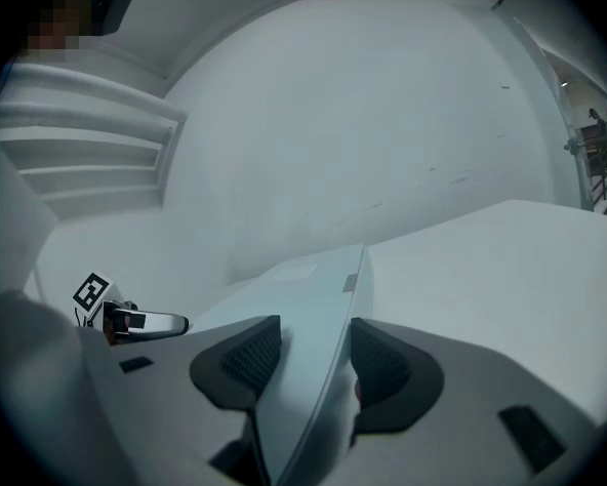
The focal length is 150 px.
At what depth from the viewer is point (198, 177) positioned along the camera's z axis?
76.6cm

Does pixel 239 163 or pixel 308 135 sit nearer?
pixel 308 135

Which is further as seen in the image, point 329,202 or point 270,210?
point 270,210

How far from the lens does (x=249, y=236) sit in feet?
2.538

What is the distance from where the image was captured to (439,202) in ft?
1.626

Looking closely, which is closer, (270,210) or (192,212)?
(270,210)

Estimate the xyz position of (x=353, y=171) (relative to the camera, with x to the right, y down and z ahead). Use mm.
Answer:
(196, -283, 566)

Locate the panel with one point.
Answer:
[298,289]

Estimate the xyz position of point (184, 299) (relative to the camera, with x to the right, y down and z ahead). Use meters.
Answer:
(-0.904, 0.428, 0.978)

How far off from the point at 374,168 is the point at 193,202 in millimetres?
990

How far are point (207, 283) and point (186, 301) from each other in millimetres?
271

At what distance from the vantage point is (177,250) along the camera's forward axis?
3.236ft

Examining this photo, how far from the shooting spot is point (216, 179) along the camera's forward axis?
29.04 inches

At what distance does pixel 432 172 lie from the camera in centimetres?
47.5

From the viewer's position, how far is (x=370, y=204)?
582 mm

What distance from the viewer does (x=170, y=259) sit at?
97.4 centimetres

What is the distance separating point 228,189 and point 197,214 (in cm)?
29.5

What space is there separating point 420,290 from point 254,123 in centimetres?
87.4
